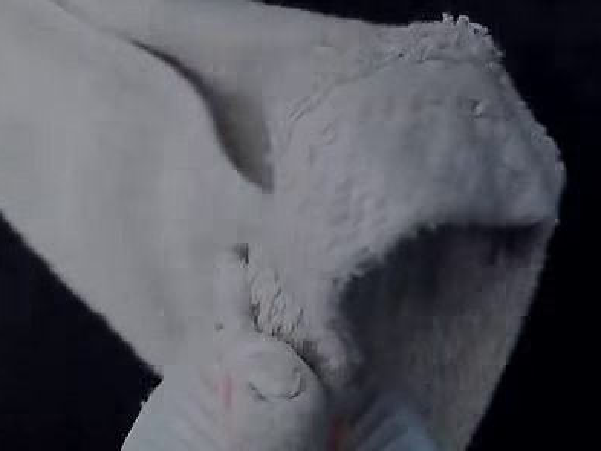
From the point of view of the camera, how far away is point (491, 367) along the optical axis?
151mm

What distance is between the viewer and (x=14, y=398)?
0.262 m

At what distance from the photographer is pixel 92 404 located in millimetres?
239

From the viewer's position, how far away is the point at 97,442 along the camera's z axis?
236 millimetres

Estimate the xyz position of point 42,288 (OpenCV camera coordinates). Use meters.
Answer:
(-0.082, 0.020, 0.259)

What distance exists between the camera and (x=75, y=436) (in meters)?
0.242

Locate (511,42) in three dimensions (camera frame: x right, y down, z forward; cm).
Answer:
(4.7, -4.0, 17.7)

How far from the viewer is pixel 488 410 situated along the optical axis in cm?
17.0

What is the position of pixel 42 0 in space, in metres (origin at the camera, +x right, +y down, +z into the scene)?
(-0.071, -0.062, 0.219)

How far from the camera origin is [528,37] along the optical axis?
0.575 ft

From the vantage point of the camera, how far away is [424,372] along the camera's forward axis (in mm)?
143

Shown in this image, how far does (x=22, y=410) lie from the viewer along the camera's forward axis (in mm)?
259
